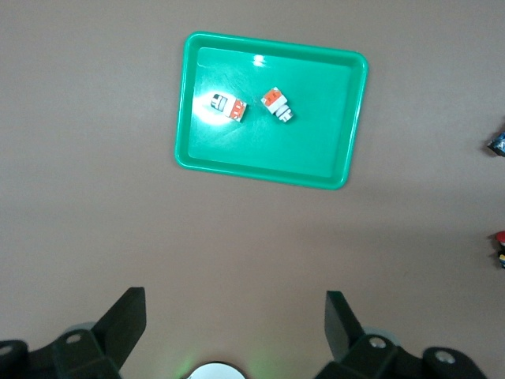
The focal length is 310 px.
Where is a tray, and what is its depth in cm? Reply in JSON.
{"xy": [316, 126], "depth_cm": 59.4}
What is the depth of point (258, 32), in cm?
56.9
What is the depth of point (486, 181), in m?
0.599
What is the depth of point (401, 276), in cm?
64.1
